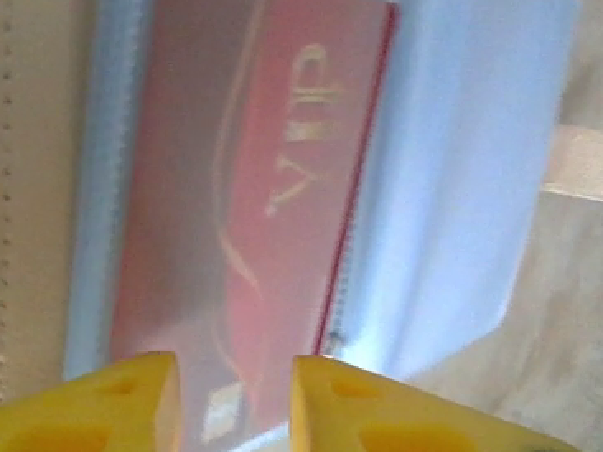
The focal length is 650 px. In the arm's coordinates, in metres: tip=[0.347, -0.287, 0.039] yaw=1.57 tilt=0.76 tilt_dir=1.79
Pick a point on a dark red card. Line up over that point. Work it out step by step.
Dark red card: at (249, 192)
Going straight down, the gripper lands at: (175, 344)
Error right in the image ≈ 0.015 m
Error up in the image ≈ 0.023 m
Image right, in the arm's axes = (cos(yaw), sin(yaw)) = (cos(1.57), sin(1.57)) = (0.001, 1.000)
Image up, in the arm's axes = (-sin(yaw), cos(yaw)) = (-1.000, 0.001)
Move = error right · image right + error up · image up = 0.015 · (0.001, 1.000) + 0.023 · (-1.000, 0.001) = (-0.023, 0.015) m
New position = tip + move = (0.347, -0.287) + (-0.023, 0.015) = (0.324, -0.272) m
Length of the move = √((-0.023)² + 0.015²) = 0.027 m
Lined up to begin with (within 0.02 m)? 0.027 ≥ 0.02, so no
